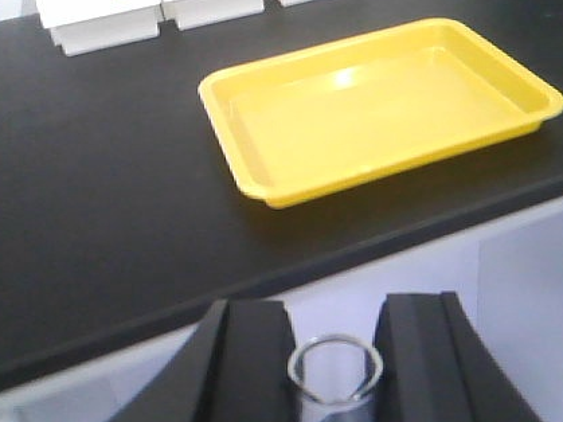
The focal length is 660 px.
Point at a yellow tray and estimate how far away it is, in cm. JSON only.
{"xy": [329, 117], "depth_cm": 73.4}
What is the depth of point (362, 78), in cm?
79.7
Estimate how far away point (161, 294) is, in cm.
53.7
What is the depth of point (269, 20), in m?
0.969
